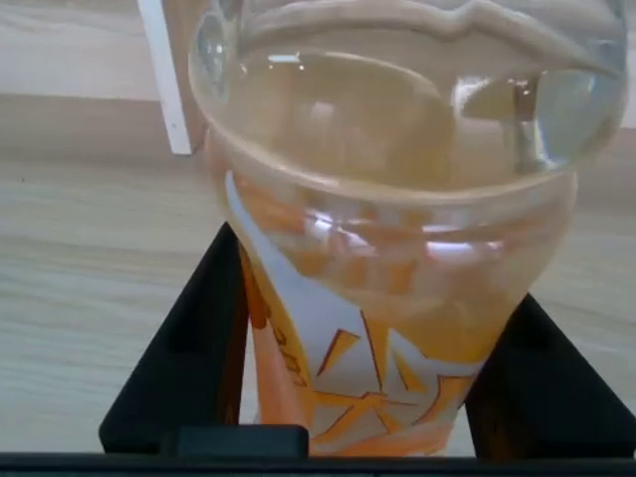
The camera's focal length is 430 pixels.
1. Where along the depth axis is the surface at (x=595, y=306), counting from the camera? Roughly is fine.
approximately 24 centimetres
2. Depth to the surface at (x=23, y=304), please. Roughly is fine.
approximately 24 centimetres
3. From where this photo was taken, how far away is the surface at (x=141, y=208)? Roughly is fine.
approximately 30 centimetres
